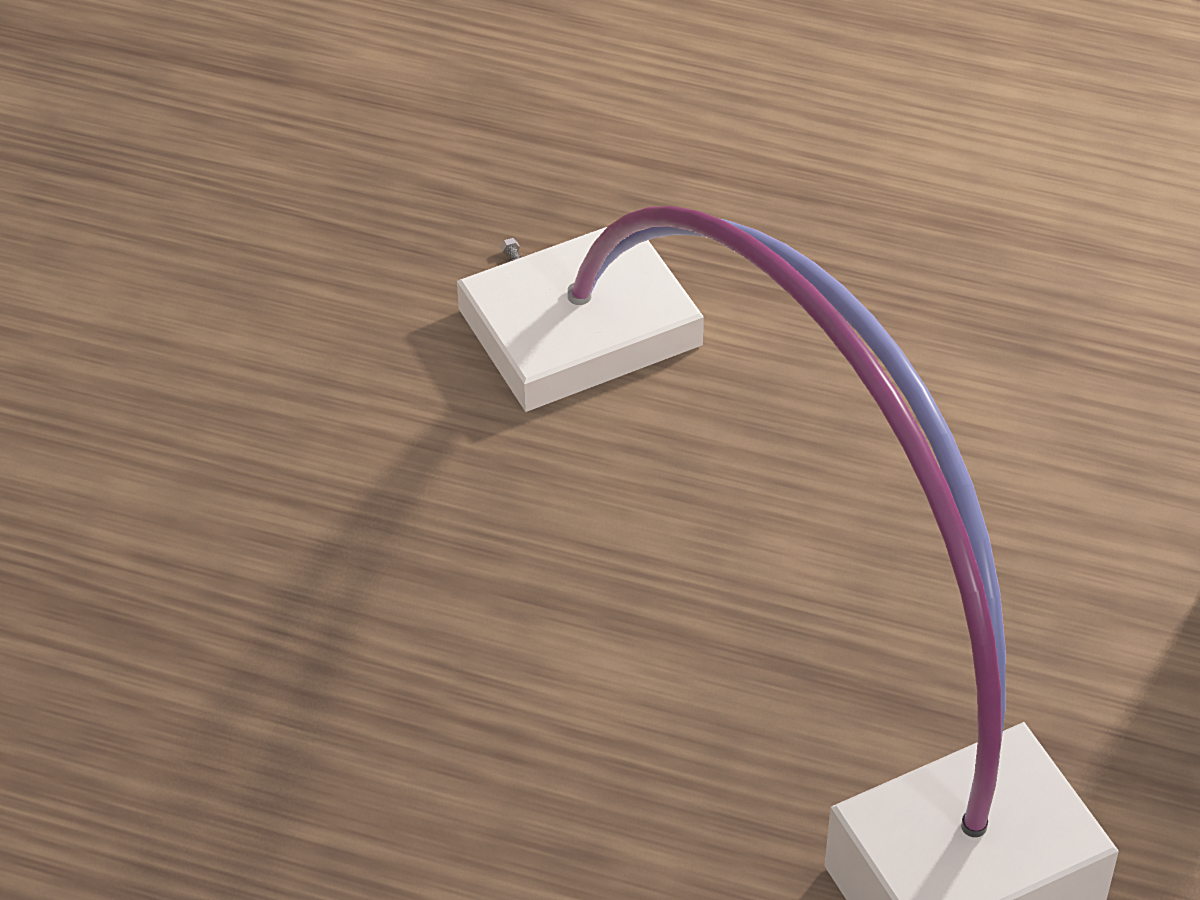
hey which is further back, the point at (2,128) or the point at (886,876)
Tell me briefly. The point at (2,128), by depth.
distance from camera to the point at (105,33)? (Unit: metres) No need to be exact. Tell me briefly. Roughly 1.7 m.
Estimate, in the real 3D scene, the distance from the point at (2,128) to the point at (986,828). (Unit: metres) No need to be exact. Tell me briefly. Approximately 0.8 m.
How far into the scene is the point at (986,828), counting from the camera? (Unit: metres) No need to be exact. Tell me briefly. 1.3 m from the camera.
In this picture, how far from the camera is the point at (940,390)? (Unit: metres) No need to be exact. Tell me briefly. Its depth is about 1.5 m.
